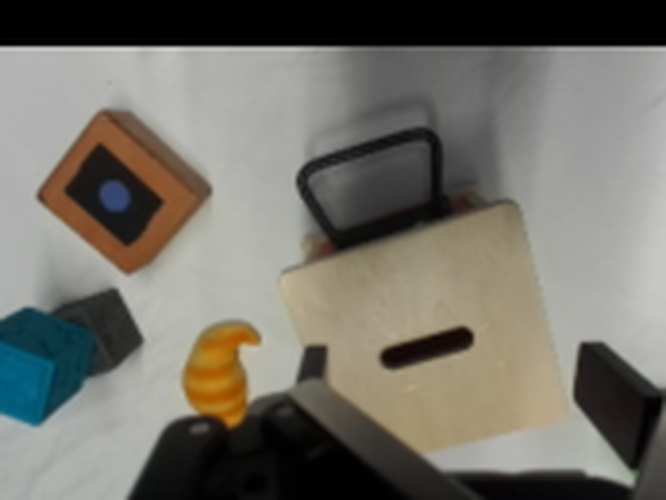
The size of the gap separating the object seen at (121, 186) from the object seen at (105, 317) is 40 millimetres.
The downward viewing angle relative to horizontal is 77°.
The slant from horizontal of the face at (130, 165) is 1°.
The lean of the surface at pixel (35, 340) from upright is 8°.
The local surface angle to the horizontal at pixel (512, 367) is 1°.
